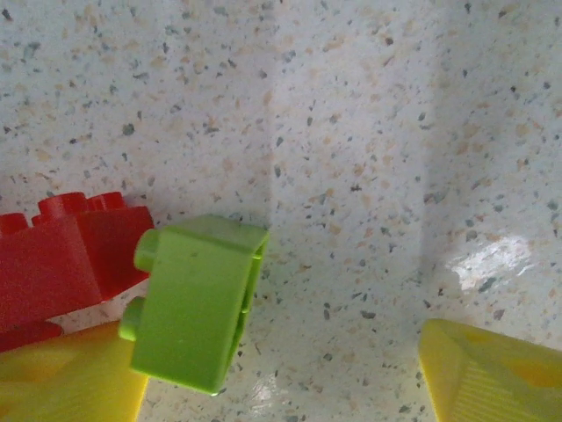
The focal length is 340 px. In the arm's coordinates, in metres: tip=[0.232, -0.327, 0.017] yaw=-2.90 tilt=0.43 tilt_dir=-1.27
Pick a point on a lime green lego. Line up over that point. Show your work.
Lime green lego: pixel (198, 303)
Spot straight below the gripper: (286, 327)
Error right in the picture ≈ -0.017 m
Error up in the picture ≈ 0.016 m
Picture right, in the arm's axes = (cos(yaw), sin(yaw)) = (cos(-2.90), sin(-2.90)) = (-0.971, -0.239)
Picture up, in the arm's axes = (-sin(yaw), cos(yaw)) = (0.239, -0.971)
Move = error right × picture right + error up × picture up = -0.017 × (-0.971, -0.239) + 0.016 × (0.239, -0.971) = (0.020, -0.011) m
New position = tip + move = (0.232, -0.327) + (0.020, -0.011) = (0.252, -0.338) m
Length of the move = √(0.020² + (-0.011)²) = 0.023 m
Lined up to begin with (within 0.02 m)? 0.023 ≥ 0.02, so no
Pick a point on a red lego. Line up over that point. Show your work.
Red lego: pixel (66, 258)
Spot straight below the gripper: (286, 327)
Error right in the picture ≈ -0.044 m
Error up in the picture ≈ 0.025 m
Picture right, in the arm's axes = (cos(yaw), sin(yaw)) = (cos(-2.90), sin(-2.90)) = (-0.971, -0.239)
Picture up, in the arm's axes = (-sin(yaw), cos(yaw)) = (0.239, -0.971)
Move = error right × picture right + error up × picture up = -0.044 × (-0.971, -0.239) + 0.025 × (0.239, -0.971) = (0.049, -0.014) m
New position = tip + move = (0.232, -0.327) + (0.049, -0.014) = (0.281, -0.341) m
Length of the move = √(0.049² + (-0.014)²) = 0.051 m
Lined up to begin with (within 0.02 m)? 0.051 ≥ 0.02, so no
